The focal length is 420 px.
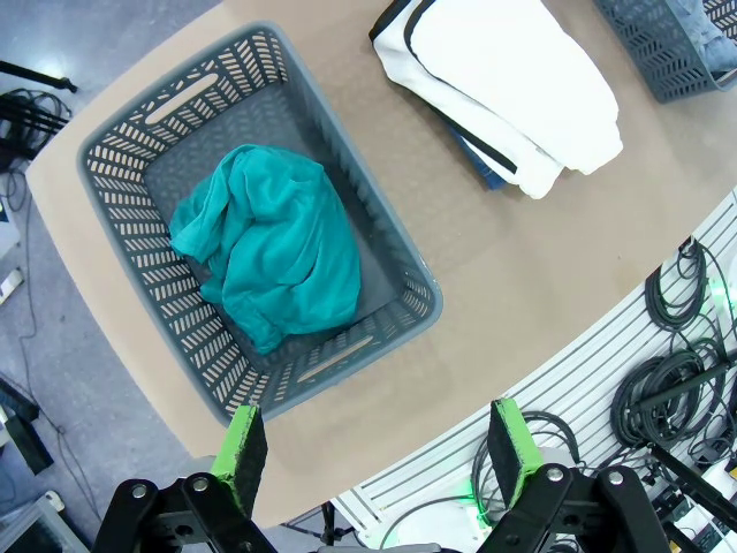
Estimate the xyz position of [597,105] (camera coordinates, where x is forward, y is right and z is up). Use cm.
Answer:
(37.8, 24.9, 18.7)

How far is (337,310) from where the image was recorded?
0.421 m

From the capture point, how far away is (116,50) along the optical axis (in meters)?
1.197

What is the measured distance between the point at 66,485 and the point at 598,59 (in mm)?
2274

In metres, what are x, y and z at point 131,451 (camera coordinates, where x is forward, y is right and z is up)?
(1.357, -0.928, -0.682)

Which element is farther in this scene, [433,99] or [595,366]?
[595,366]

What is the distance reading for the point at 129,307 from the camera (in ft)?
1.464

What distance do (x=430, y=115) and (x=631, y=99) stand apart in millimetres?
297

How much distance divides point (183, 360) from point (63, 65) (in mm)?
1641

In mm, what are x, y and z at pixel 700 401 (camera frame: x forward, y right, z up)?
(640, 695, -258)

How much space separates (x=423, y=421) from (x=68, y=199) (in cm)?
52.7

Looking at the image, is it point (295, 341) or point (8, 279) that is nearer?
point (295, 341)

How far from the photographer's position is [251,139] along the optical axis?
43.2 cm

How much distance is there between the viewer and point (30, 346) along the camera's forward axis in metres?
1.291

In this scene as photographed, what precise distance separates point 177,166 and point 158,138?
0.152 feet

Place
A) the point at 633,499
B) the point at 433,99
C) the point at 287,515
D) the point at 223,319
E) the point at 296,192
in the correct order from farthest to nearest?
the point at 287,515
the point at 223,319
the point at 433,99
the point at 296,192
the point at 633,499

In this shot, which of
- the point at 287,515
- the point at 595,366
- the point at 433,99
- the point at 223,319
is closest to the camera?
the point at 433,99

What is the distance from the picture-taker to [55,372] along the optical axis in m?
1.308

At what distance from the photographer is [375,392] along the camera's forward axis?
47.4 cm

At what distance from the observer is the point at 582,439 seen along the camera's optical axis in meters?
0.654

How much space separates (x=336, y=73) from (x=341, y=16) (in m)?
0.077

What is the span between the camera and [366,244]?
450 mm

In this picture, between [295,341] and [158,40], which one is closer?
[295,341]
